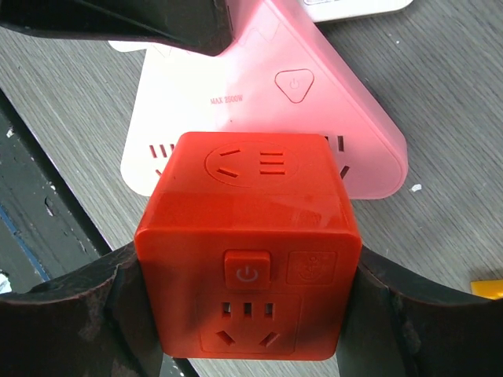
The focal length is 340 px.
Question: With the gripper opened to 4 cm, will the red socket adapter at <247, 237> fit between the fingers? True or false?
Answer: False

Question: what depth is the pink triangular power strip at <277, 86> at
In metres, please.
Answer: Roughly 0.141 m from the viewpoint.

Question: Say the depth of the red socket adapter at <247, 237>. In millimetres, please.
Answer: That's 87 mm.

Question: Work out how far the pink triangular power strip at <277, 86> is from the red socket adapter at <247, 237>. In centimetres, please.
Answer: About 7.8 cm apart.

